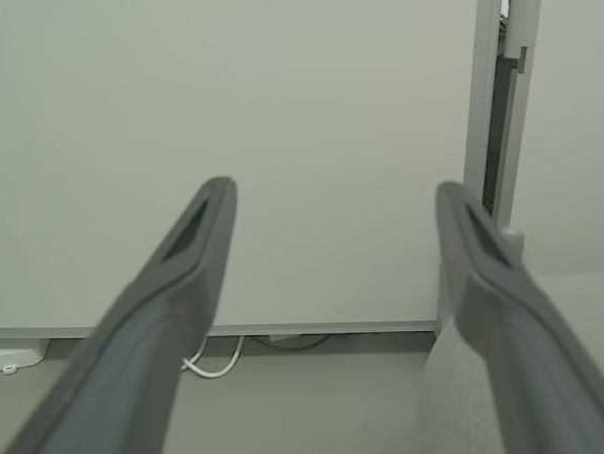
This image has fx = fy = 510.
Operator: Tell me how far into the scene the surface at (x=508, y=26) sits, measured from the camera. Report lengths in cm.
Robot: Roughly 59.8 cm.
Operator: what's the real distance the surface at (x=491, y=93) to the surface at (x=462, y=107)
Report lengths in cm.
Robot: Around 4.2 cm, point to point.
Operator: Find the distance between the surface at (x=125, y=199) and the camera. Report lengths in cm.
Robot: Around 73.5 cm.
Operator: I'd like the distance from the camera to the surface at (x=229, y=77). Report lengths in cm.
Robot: 64.4 cm.
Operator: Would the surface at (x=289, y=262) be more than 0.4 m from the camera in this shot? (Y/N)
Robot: Y.
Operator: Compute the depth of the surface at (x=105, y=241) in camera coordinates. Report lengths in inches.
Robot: Approximately 30.3 in.
